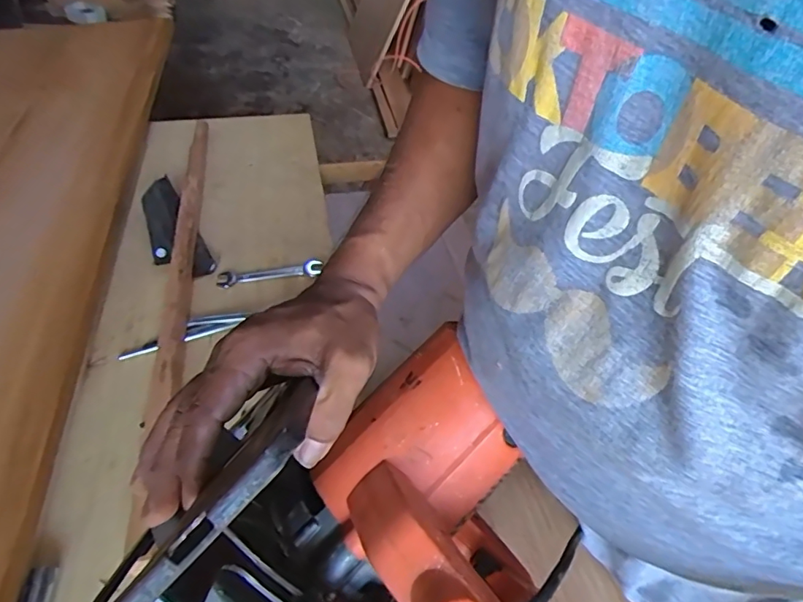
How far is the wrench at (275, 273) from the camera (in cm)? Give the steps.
Edge pixels: (216, 282), (323, 266)
True size parallel to the image plane ≈ 13.9 cm
Size in pixels = √((323 − 216)² + (282 − 266)²) = 108 px
Focal length ≈ 520 px
Distance = focal length × true size ÷ size in pixels = 520 × 13.9 ÷ 108 = 66.9 cm
